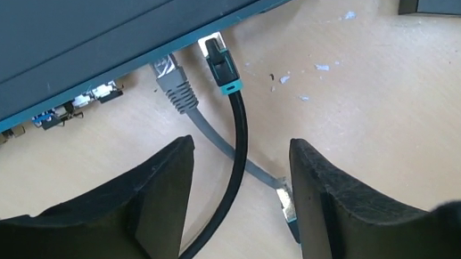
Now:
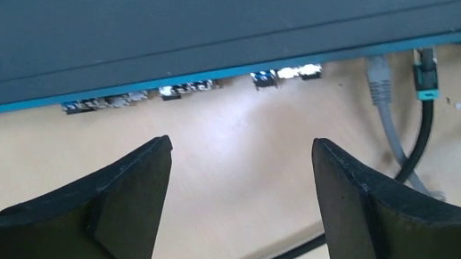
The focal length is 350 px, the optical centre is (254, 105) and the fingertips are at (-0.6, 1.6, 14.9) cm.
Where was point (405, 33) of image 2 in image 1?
[172, 31]
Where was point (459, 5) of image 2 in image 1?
out of view
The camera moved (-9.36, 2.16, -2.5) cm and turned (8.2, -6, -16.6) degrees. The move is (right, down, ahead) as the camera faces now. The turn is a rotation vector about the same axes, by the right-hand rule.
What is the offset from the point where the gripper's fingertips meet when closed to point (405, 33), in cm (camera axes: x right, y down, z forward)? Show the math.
Same point in image 1: (172, 31)
Lens distortion: small
With the camera's turn undone = (172, 31) rotated by (-8.2, 6, 16.6) degrees = (227, 68)
Shift in x = 227 - 405 = -178 px
Pixels from centre = 227 - 254 = -27 px
Depth = (focal length × move right - pixels from centre × move ahead) / shift = (350 × (-9.36) - (-27) × (-2.5)) / (-178) = (-3276 - 67.5) / (-178) = -3343.5 / (-178) = 18.8 cm
Right of the camera = (x - centre x) × depth / focal length = (405 - 254) × 18.8 / 350 = 8.1 cm
Down from the camera = (y - centre y) × depth / focal length = (33 - 105) × 18.8 / 350 = -3.9 cm
From the fingertips = (right, down, depth) - fingertips = (8.1, -3.9, 18.8) - (-0.6, 1.6, 14.9) = (8.7, -5.5, 3.9) cm
Would the fingertips close on that exact spot? no
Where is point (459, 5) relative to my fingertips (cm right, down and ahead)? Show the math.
Same point in image 1: out of view, so can't triangulate
Estimated depth ≈ 18.1 cm
Right of the camera = (x - centre x) × depth / focal length = (459 - 254) × 18.1 / 350 = 10.6 cm
Down from the camera = (y - centre y) × depth / focal length = (5 - 105) × 18.1 / 350 = -5.2 cm
From the fingertips = (right, down, depth) - fingertips = (10.6, -5.2, 18.1) - (-0.6, 1.6, 14.9) = (11.2, -6.8, 3.2) cm
Would the fingertips close on that exact spot? no
